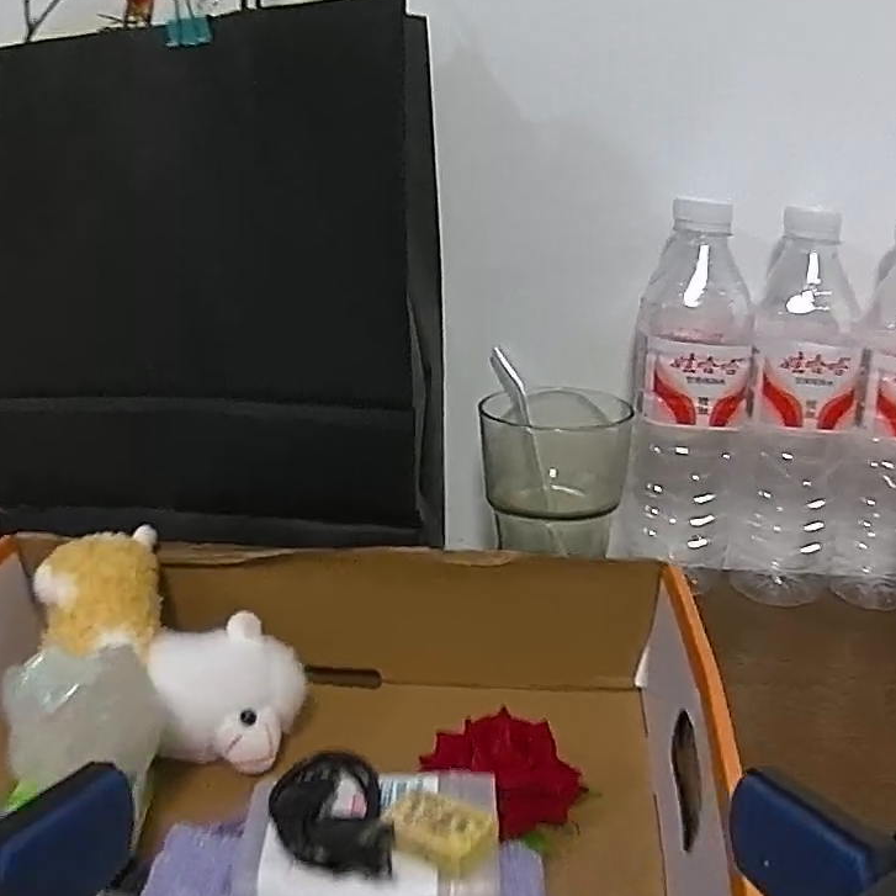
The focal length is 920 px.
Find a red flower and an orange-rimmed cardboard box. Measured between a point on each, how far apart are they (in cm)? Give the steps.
Red flower: pixel (537, 788), depth ≈ 33.7 cm
Orange-rimmed cardboard box: pixel (414, 643), depth ≈ 43.6 cm
Gap across the image ≈ 6.6 cm
Depth gap = 43.6 − 33.7 = 9.9 cm
Distance = √(gap across the image² + depth gap²) = √(6.6² + 9.9²) = 11.9 cm
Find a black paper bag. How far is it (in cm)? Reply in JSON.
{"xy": [201, 232], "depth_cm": 42.9}
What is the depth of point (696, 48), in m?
0.445
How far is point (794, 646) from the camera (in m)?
0.480
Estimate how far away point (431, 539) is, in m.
0.487
